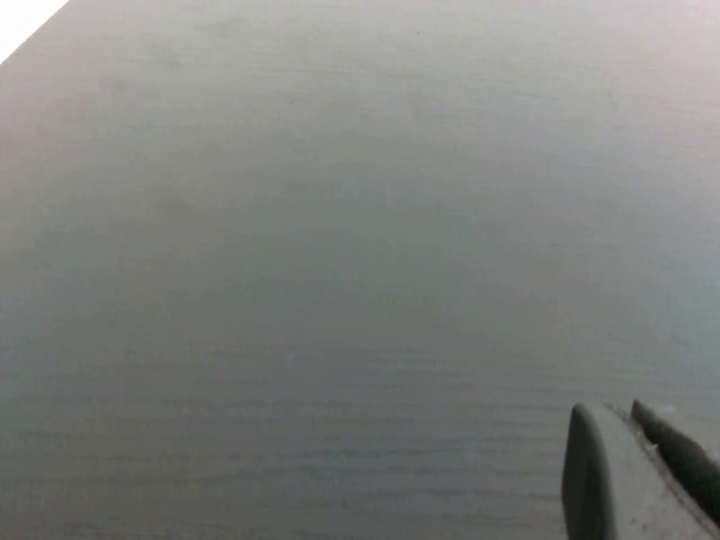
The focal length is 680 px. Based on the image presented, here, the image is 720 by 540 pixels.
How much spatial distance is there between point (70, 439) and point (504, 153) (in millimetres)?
172

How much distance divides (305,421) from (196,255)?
0.068 meters

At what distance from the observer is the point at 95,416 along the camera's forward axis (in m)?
0.162

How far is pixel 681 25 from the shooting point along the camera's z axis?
0.360m

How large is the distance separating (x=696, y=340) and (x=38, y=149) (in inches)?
8.70

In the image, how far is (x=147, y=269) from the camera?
0.199 metres

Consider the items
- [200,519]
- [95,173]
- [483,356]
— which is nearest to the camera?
[200,519]

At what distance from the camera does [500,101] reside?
0.283m

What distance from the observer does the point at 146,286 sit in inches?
7.65

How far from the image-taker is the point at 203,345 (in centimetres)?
17.9

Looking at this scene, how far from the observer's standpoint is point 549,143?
0.258 m

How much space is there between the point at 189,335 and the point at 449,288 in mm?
74

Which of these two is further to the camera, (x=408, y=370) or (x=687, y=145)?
(x=687, y=145)

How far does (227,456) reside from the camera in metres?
0.156

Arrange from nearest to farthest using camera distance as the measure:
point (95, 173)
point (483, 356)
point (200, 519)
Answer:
point (200, 519), point (483, 356), point (95, 173)

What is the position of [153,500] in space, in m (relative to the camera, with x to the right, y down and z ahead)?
(-0.045, 0.048, 0.147)

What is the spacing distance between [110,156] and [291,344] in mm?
109

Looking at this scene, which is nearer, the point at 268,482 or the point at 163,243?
the point at 268,482

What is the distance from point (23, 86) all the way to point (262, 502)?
214mm

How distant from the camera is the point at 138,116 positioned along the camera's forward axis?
0.862 feet

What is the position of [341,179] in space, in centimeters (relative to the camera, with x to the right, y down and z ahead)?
(-0.7, -3.4, 23.6)

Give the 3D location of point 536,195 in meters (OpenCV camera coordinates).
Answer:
(0.059, -0.028, 0.233)

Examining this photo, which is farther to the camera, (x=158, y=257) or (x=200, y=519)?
(x=158, y=257)
